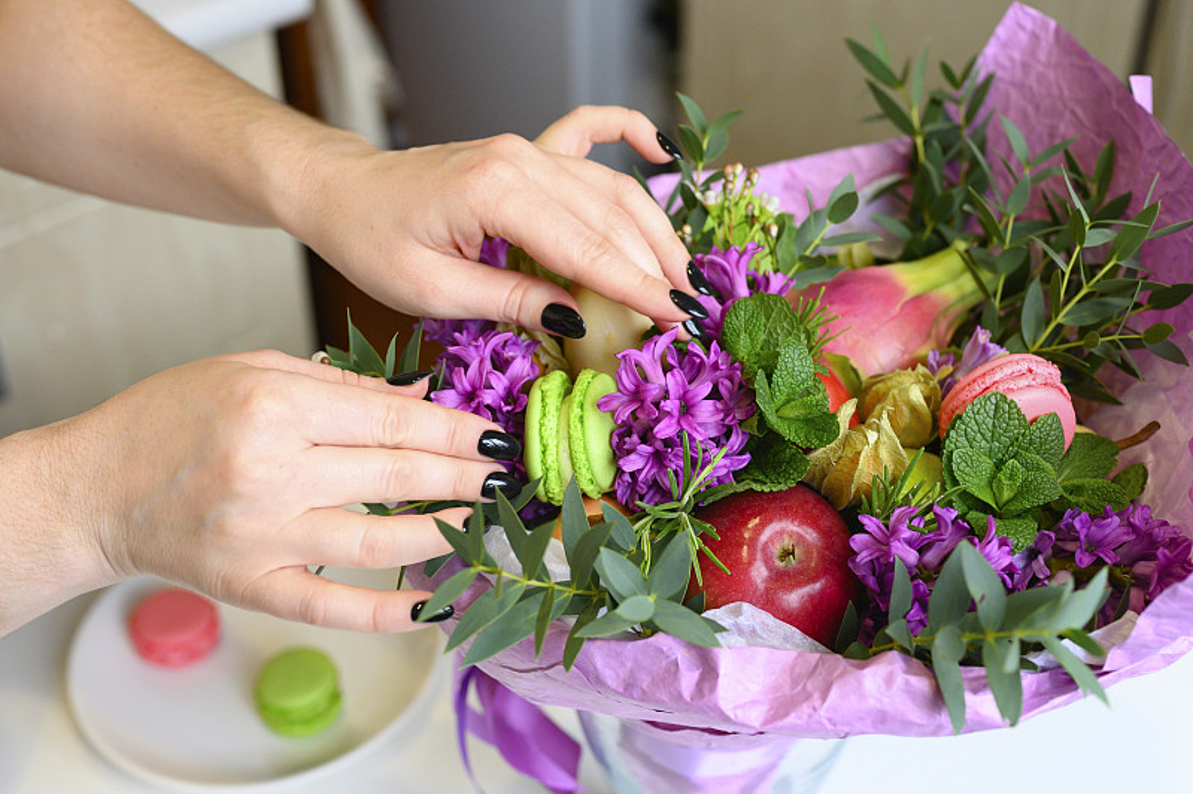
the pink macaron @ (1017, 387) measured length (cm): 4.5
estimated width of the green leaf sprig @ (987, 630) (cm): 5.8
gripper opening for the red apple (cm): 6.5
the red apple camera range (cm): 59.9
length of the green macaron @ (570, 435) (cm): 4.8
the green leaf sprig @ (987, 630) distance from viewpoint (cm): 53.9
